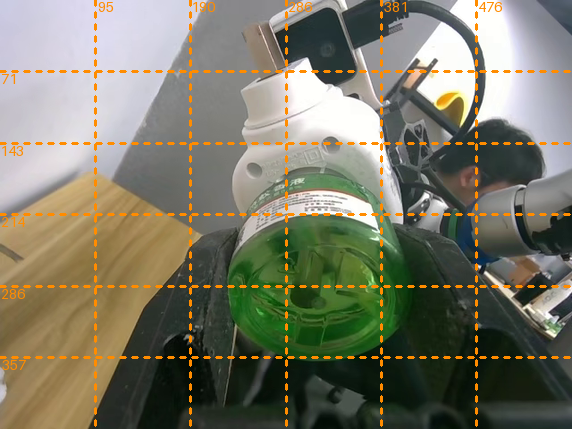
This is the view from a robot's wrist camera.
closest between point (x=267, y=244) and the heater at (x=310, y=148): Point (x=267, y=244)
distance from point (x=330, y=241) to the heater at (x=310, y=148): 4.3 centimeters
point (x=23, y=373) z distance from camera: 26.5 centimeters
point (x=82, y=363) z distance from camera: 29.6 centimeters
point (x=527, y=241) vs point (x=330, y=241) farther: Point (x=527, y=241)
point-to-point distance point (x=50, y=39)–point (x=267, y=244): 33.2 centimeters
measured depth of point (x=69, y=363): 29.0 centimeters
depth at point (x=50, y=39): 29.8 centimeters
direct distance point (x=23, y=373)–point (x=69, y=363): 3.2 centimeters
